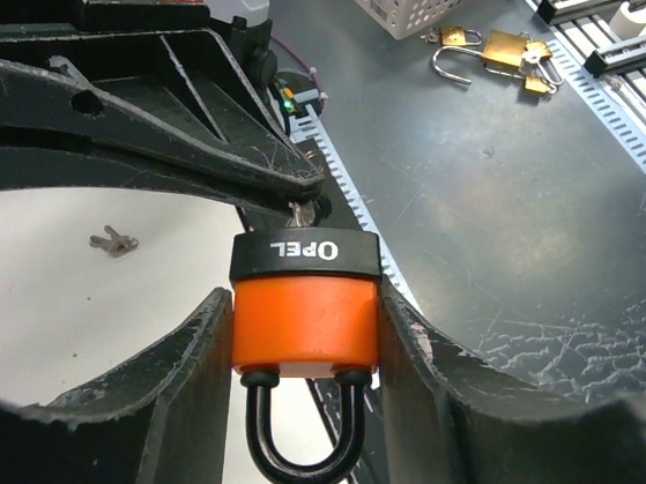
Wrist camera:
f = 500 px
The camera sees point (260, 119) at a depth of 188 mm.
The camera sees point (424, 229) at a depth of 544 mm.
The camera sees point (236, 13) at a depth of 446 mm.
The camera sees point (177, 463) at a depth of 80 mm.
